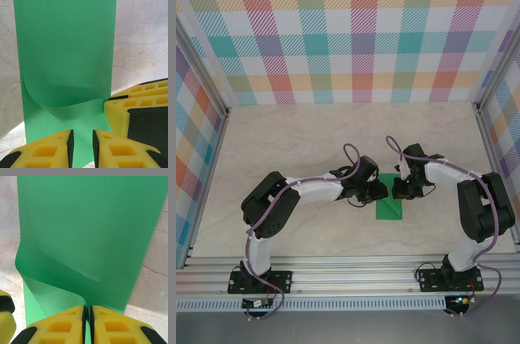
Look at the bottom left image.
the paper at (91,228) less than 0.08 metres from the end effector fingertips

yes

